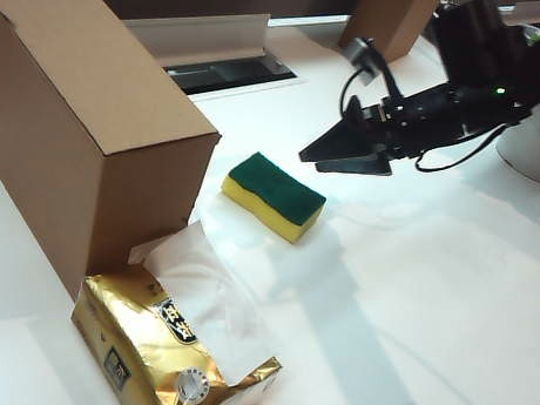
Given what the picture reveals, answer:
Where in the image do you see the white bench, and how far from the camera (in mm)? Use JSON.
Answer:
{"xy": [468, 287], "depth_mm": 648}

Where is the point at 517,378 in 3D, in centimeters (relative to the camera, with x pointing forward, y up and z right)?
(56.7, -18.4, 25.7)

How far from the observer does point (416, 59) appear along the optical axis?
3.741ft

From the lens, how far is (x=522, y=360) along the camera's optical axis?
0.59 meters

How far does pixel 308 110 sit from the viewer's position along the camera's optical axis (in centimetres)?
81.6

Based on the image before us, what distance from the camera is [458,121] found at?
1.673ft

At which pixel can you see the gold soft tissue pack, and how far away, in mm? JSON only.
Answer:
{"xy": [167, 363], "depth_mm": 360}

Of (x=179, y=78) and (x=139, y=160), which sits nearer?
(x=139, y=160)

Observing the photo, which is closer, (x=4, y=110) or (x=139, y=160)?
(x=139, y=160)

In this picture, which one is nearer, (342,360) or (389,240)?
(342,360)

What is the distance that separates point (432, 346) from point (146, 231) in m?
0.33

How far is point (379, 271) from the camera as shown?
608 millimetres

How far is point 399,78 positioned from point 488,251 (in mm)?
437

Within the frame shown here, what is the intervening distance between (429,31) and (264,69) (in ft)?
1.81

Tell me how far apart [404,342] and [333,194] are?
0.701 ft

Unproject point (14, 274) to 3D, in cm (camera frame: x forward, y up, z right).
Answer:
(43.3, -5.9, -21.2)

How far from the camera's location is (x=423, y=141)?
20.76 inches

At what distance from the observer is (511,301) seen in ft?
2.17

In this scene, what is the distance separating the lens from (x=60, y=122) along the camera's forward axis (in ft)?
1.17
